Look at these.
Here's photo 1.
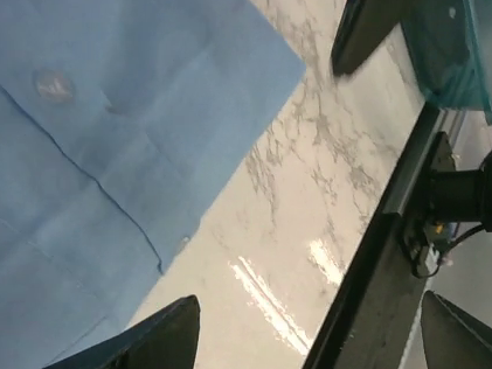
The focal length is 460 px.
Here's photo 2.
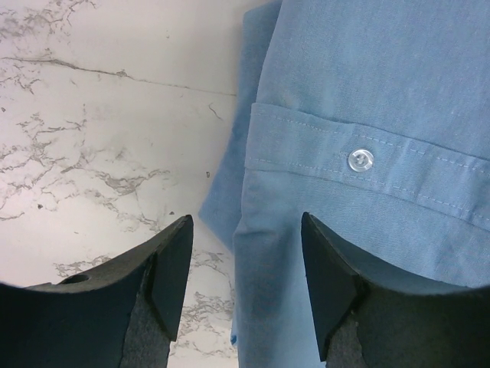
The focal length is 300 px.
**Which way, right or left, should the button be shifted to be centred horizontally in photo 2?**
left

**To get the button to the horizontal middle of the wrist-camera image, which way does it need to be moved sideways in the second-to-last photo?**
right

